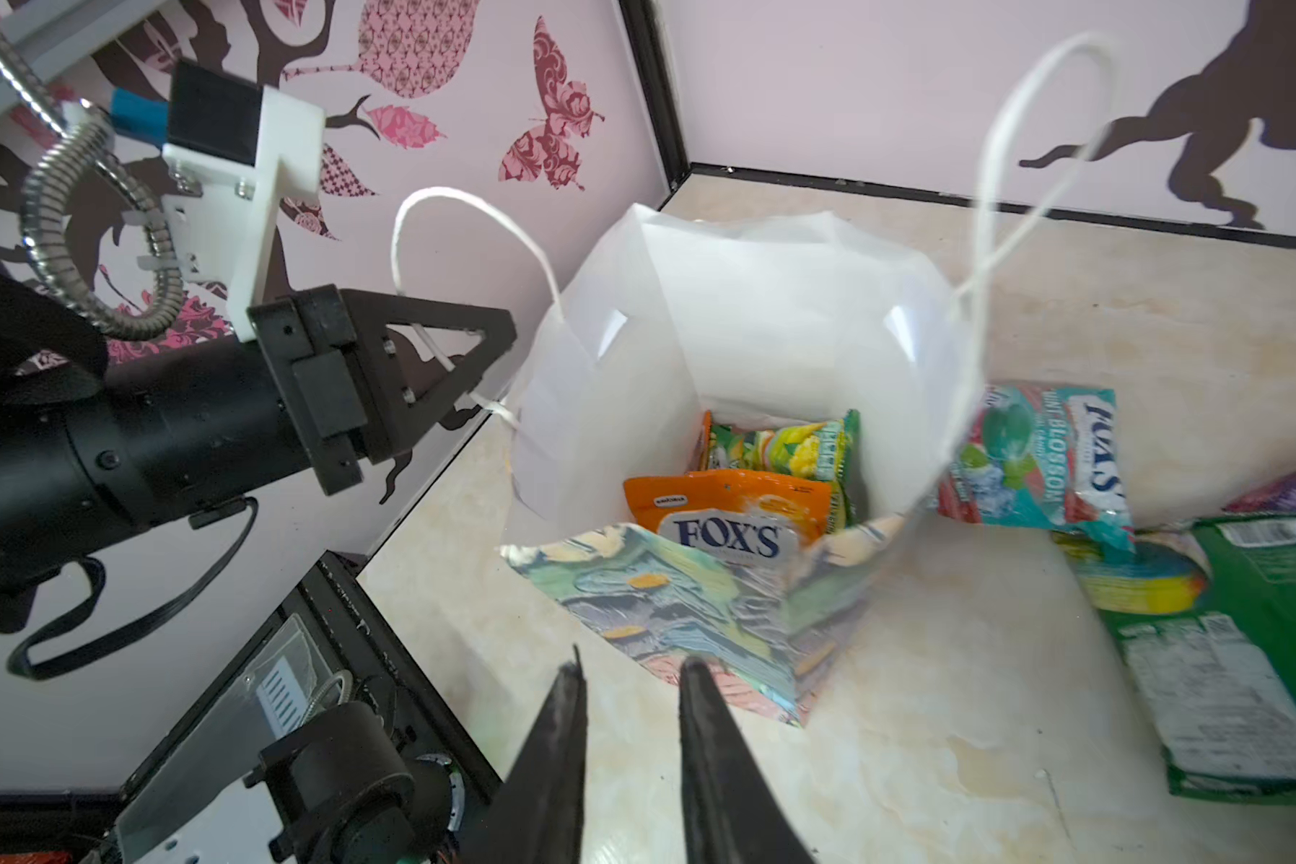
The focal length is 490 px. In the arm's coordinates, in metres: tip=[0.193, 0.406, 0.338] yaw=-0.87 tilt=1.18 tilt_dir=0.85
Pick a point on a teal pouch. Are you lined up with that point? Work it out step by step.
Teal pouch: pixel (1043, 462)
Spot straight below the gripper: (789, 788)
Gap right in the picture ≈ 0.219 m
Gap up in the picture ≈ 0.168 m
Picture right, in the arm's axes = (cos(yaw), sin(yaw)) = (cos(-0.87), sin(-0.87)) = (0.645, -0.764)
Picture up, in the arm's axes = (-sin(yaw), cos(yaw)) = (0.764, 0.645)
Move = gap right · picture right + gap up · picture up = 0.219 · (0.645, -0.764) + 0.168 · (0.764, 0.645) = (0.270, -0.059) m
New position = tip + move = (0.193, 0.406) + (0.270, -0.059) = (0.463, 0.347) m
Length of the move = √(0.270² + (-0.059)²) = 0.276 m
Lined up (within 0.02 m)? 0.276 ≥ 0.02, so no
